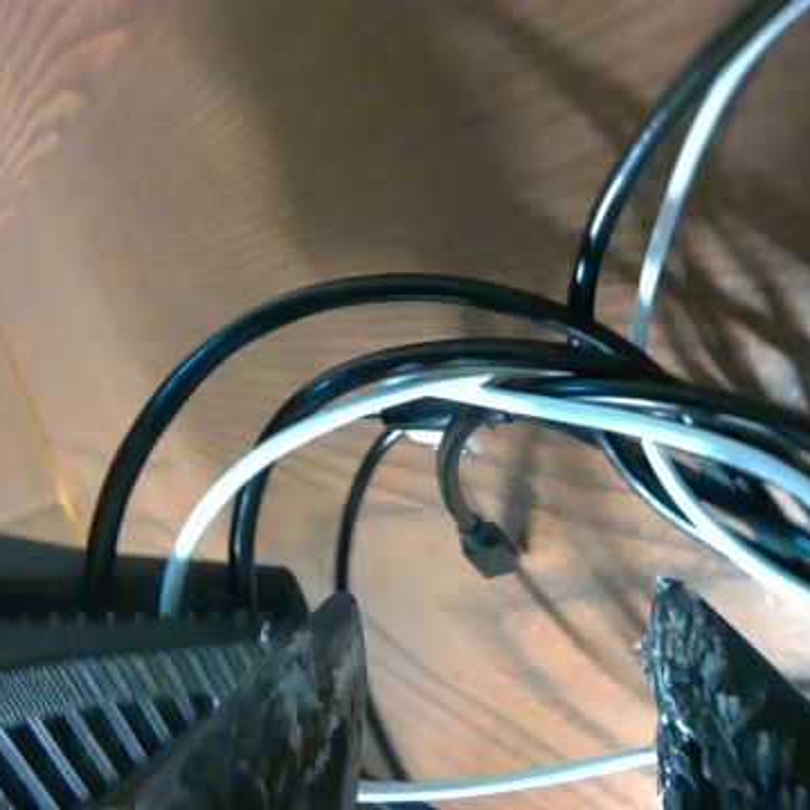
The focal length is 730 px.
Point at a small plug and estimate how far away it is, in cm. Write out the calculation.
Position in the image: (487, 547)
Endpoints: (471, 528), (508, 573)
Apparent size = sqrt((508 - 471)**2 + (573 - 528)**2) = 58 px
Real size ~ 1.7 cm
Distance from the camera = focal length * real size / apparent size = 730 * 1.7 / 58 = 21.4 cm
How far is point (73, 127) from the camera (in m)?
0.34
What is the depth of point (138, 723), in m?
0.11
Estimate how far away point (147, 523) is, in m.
0.53
